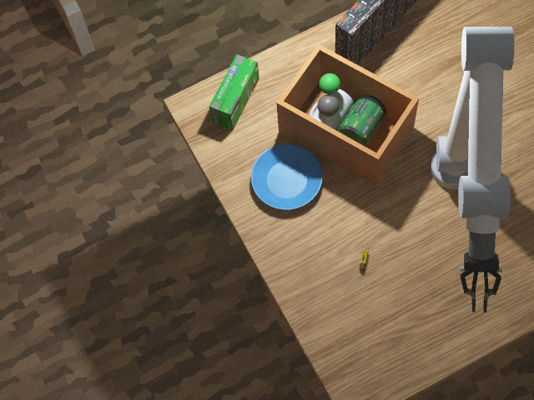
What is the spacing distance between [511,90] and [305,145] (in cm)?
57.7

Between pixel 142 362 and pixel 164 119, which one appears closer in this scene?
pixel 142 362

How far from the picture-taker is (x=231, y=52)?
4.256 metres

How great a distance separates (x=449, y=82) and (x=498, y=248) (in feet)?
1.607

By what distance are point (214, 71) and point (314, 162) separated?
127.7 centimetres

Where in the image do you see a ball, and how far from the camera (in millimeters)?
(328,105), 2977 millimeters

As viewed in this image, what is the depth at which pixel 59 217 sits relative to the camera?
403.6 centimetres

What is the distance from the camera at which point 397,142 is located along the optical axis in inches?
118.12

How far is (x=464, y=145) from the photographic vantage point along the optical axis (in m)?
2.820

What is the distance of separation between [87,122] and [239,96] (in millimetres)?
1260

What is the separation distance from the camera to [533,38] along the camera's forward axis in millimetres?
3184

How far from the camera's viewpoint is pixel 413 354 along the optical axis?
2865 mm

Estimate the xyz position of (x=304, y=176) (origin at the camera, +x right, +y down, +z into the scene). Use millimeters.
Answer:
(97, -62, 3054)

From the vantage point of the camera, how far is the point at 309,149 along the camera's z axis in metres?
3.087

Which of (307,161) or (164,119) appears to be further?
(164,119)

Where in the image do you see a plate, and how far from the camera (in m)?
[286,177], 3.055 m

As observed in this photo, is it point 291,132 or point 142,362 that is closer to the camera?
point 291,132

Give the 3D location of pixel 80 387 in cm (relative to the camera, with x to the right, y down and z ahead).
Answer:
(-61.0, 61.5, 380.5)

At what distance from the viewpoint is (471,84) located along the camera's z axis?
242.4 cm
